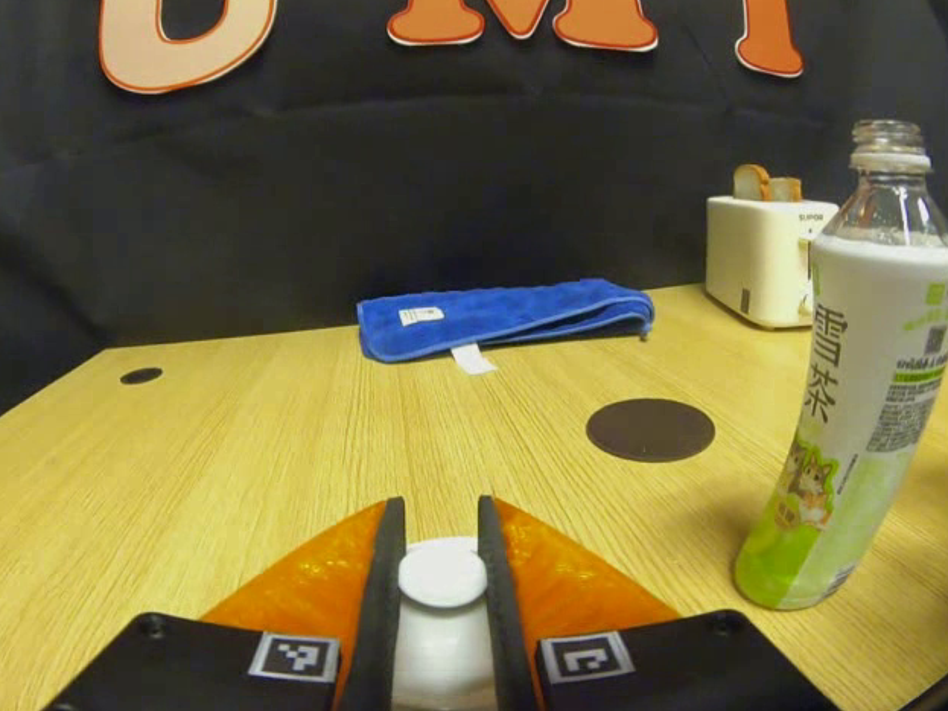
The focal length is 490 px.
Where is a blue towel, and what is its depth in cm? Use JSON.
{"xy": [416, 326], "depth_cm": 57.2}
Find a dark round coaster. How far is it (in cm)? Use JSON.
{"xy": [647, 428], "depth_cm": 32.8}
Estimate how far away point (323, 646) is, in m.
0.064
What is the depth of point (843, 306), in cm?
11.1
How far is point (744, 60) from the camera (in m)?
0.495
